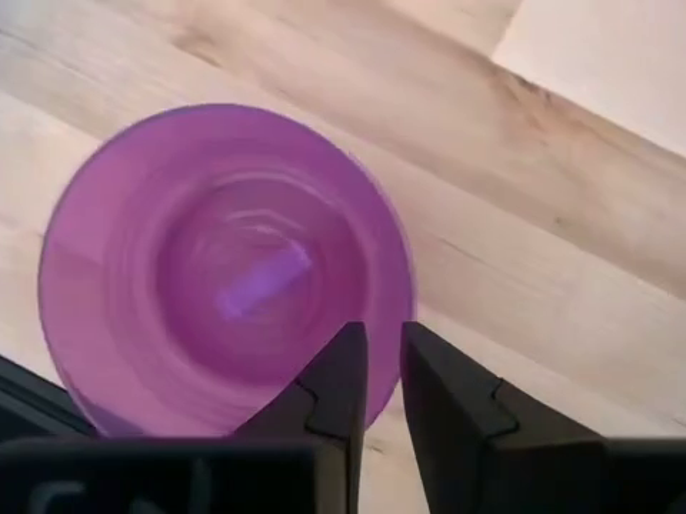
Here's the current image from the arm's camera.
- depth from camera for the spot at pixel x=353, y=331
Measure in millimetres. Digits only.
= 99
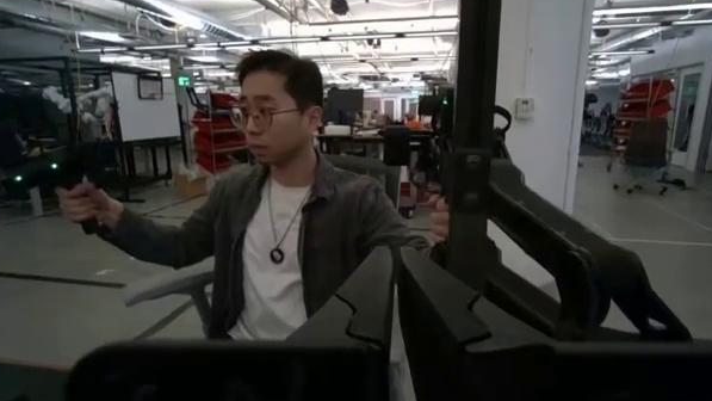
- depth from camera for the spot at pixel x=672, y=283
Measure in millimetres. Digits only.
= 2399
